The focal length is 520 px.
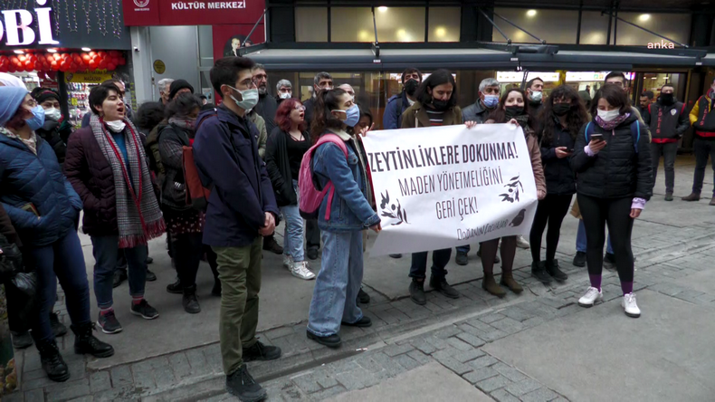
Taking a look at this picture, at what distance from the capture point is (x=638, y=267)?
6.05 meters

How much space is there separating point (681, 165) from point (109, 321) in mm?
14764

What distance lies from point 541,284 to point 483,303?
0.88m

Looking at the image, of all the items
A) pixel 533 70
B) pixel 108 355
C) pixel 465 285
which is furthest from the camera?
pixel 533 70

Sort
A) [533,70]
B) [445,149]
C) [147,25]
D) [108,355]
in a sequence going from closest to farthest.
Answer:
[108,355]
[445,149]
[533,70]
[147,25]

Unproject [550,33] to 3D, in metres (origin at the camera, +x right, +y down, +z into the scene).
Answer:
(5.00, -4.34, 13.53)

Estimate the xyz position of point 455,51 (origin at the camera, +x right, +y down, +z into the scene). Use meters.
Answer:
(2.23, -3.40, 11.87)

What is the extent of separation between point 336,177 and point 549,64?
351 inches

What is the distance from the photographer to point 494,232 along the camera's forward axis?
4832 mm

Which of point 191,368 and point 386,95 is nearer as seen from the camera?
point 191,368

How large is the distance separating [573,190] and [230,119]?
3.73 m

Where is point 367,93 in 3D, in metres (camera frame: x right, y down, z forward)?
(0.22, -2.31, 11.27)

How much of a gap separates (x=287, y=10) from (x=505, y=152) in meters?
8.59

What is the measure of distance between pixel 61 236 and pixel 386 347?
8.11ft

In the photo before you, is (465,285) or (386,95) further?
(386,95)

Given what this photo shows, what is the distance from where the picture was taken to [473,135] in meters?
4.77

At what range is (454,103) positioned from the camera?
488cm

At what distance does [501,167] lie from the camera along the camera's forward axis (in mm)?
4914

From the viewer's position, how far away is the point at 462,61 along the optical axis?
10727 millimetres

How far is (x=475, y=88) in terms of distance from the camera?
1187 centimetres

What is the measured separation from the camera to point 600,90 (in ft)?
15.5

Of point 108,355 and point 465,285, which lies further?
point 465,285

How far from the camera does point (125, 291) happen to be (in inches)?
207
